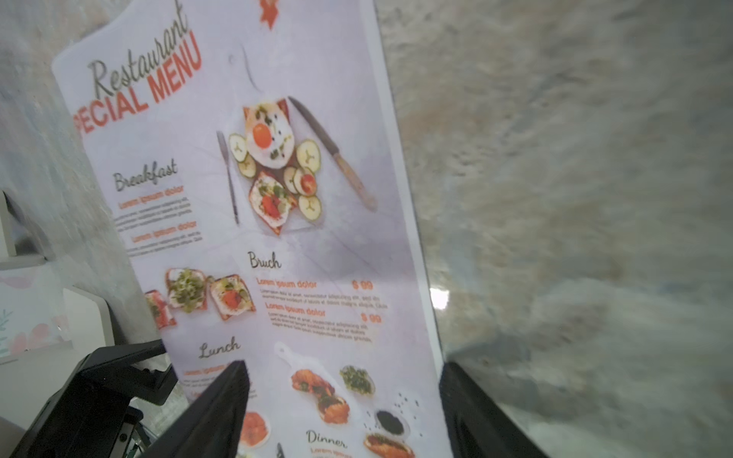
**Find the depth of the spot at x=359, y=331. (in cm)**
Somewhere near 11 cm.

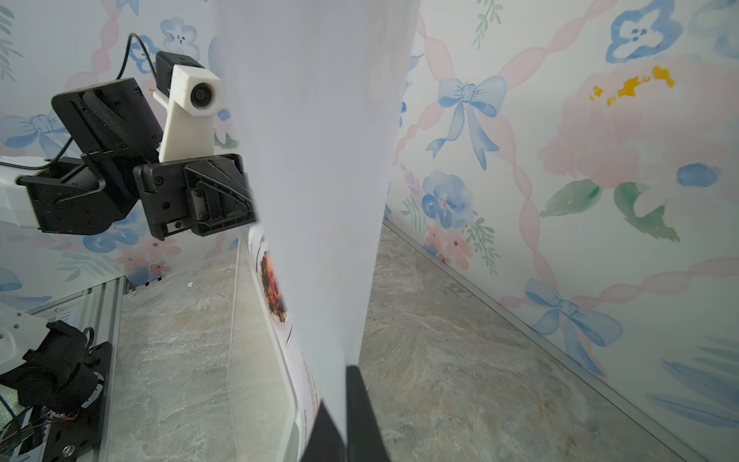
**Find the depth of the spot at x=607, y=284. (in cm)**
Somewhere near 41 cm.

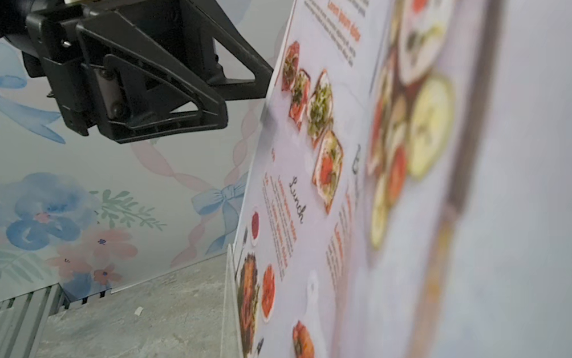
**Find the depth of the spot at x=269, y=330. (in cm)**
Somewhere near 15 cm.

